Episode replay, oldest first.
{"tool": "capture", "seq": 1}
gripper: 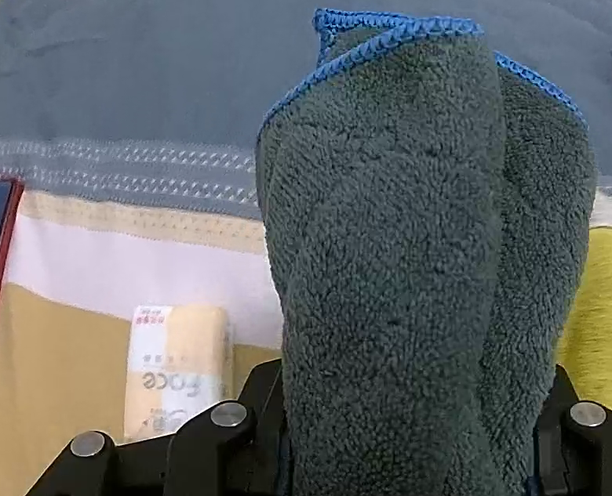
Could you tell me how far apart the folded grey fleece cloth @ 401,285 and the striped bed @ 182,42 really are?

35.9 cm

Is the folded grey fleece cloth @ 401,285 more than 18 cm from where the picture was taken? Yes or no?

no

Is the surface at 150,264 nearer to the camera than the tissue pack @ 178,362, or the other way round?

the tissue pack @ 178,362

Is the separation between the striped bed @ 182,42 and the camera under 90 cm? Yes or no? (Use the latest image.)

yes

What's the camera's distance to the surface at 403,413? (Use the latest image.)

6.7 cm

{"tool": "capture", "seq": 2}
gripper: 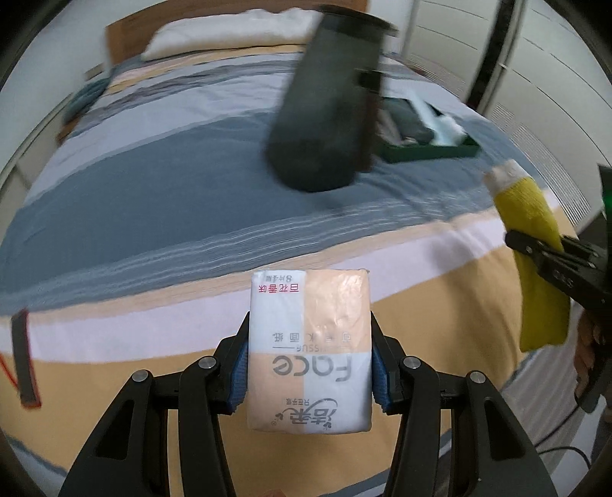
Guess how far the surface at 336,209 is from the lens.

27.2 cm

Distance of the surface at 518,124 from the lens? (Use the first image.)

8.0 cm

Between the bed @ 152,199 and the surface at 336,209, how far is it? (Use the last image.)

24.4 cm

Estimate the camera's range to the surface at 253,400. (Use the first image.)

8.9 cm

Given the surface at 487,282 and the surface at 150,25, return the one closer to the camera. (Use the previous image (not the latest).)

the surface at 487,282

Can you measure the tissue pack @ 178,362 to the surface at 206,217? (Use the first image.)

8.9 cm

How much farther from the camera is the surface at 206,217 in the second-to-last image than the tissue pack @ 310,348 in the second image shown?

18.6 cm

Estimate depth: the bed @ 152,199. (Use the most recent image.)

26.3 cm

